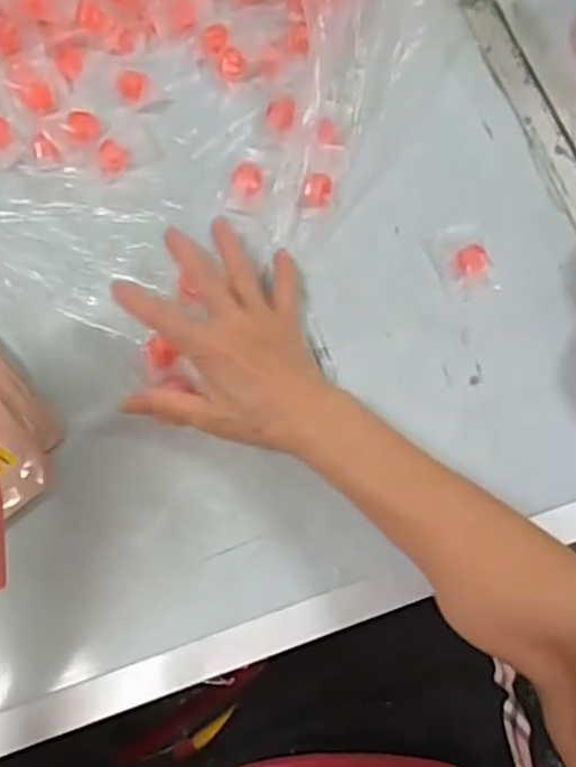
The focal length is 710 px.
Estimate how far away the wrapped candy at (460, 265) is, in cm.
50.3
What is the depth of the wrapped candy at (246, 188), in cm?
51.5
